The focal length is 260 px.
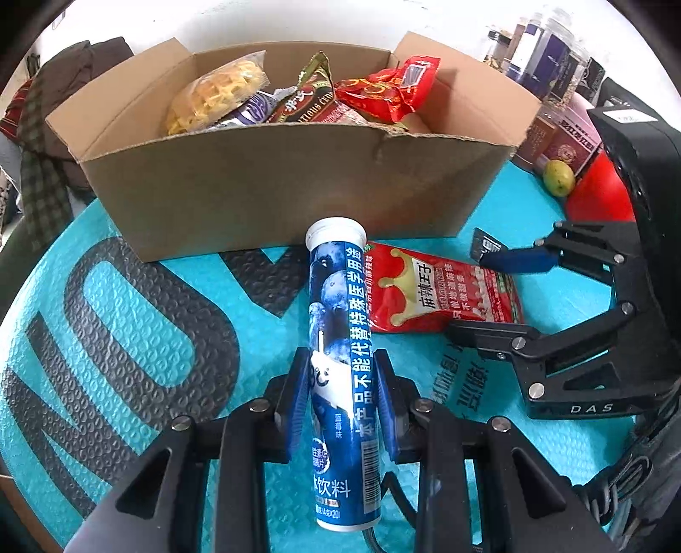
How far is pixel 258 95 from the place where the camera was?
0.566 feet

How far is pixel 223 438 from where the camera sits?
0.198 ft

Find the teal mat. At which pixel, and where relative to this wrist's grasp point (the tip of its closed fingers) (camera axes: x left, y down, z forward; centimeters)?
(128, 298), offset (13.2, -2.8, -0.6)

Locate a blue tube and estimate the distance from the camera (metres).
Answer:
(340,362), 0.100 metres

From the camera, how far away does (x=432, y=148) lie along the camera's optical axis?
10.0 cm

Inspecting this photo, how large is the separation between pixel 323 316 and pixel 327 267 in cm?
2.4

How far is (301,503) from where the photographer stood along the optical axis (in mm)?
91

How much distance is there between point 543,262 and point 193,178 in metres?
0.200

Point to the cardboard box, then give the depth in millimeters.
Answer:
[298,182], 109 millimeters

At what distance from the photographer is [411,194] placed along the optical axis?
130 mm

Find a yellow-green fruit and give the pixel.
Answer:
[559,175]

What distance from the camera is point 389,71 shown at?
18.3 cm

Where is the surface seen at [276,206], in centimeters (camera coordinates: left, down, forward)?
(3.1, -4.0, 12.2)

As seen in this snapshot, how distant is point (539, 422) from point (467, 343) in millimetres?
90

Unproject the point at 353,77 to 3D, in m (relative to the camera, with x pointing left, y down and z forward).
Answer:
(-0.016, -0.254, 0.239)

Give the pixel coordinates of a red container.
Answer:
[596, 196]

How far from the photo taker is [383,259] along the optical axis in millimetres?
148

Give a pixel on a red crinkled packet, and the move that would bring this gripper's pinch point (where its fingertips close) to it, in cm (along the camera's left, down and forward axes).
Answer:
(392, 88), offset (-4.1, -18.6, 2.3)

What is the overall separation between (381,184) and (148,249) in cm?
14.0

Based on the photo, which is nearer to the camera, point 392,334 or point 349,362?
point 349,362

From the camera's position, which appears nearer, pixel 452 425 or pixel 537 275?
pixel 452 425

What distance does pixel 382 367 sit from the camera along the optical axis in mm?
101
